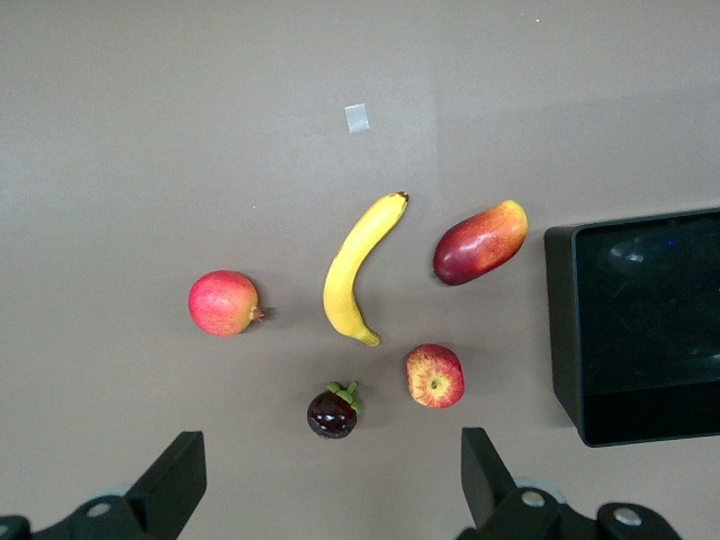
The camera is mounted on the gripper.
**Question:** Say how far the surface at column 217, row 218 is from the surface at column 663, row 421.
**Answer:** approx. 0.562 m

**Question:** Say how far the surface at column 54, row 257 is from the surface at column 186, row 276.
**Answer:** approx. 0.171 m

**Question:** Say how far the surface at column 515, row 505 is from the surface at column 71, row 98.
**Answer:** approx. 0.623 m

**Question:** Who's farther from the camera here, the surface at column 54, row 257 or the surface at column 515, row 505?
**Answer:** the surface at column 54, row 257

**Question:** How far away from the viewer does the surface at column 91, row 379 sit?
**Answer:** approx. 0.576 m

